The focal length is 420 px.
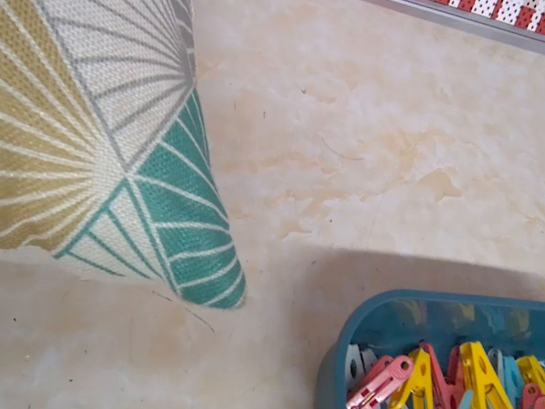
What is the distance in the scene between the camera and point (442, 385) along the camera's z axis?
0.890ft

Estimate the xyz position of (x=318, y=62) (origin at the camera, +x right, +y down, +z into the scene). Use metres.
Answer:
(0.042, -0.119, 0.412)

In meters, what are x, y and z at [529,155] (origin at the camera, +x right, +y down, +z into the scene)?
(0.254, -0.042, 0.434)

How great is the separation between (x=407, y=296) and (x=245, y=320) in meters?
0.10

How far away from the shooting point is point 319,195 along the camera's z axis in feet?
1.13

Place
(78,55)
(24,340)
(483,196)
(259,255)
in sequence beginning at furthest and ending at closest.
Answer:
(483,196) > (259,255) > (24,340) > (78,55)

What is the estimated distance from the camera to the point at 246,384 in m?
0.26

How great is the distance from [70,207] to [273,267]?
0.547 feet

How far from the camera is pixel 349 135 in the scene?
382 mm

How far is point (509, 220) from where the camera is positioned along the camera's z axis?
38.6 cm

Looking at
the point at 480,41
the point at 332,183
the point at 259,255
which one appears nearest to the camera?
the point at 259,255

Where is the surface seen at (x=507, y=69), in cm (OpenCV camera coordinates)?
(25.6, -13.4, 48.9)

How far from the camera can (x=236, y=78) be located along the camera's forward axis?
14.81 inches

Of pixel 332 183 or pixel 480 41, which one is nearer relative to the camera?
pixel 332 183

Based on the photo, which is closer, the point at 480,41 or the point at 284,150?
the point at 284,150

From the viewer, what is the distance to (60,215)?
16.0 centimetres

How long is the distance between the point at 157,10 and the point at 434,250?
0.26m

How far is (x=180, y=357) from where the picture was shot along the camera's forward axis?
255 millimetres

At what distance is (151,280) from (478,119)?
38.0 cm

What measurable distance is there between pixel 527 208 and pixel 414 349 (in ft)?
0.64

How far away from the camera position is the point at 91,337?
0.25 metres

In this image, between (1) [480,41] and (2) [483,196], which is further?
(1) [480,41]

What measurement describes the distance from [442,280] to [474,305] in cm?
7.9
